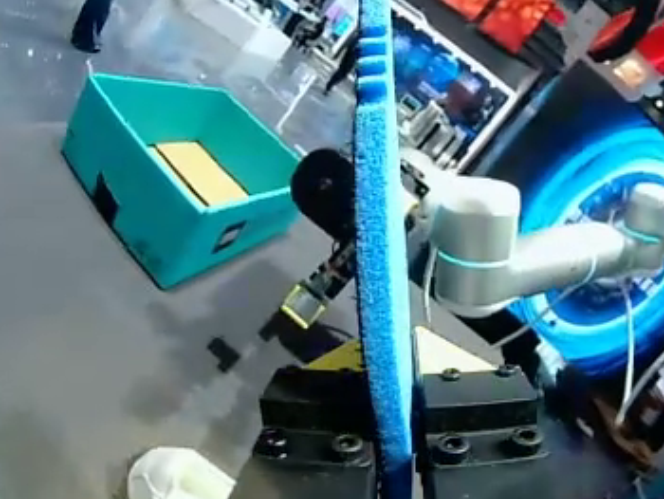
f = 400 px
Question: Under 1.6 inches from the camera, the insole at (378,302)? (Y/N)
Answer: N.

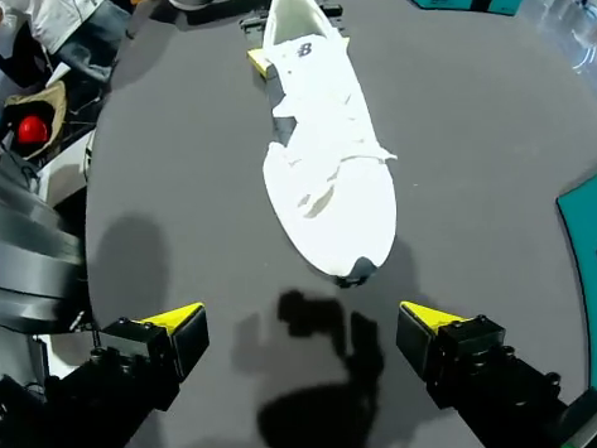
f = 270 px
Question: Under 4.2 inches from the camera, the shoe at (328,163)? (Y/N)
Answer: N.

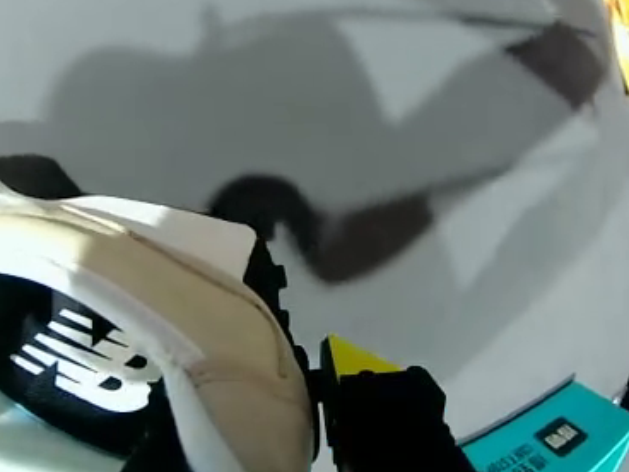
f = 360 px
Question: Under 6 inches from the camera, point (277,31)? (Y/N)
Answer: N.

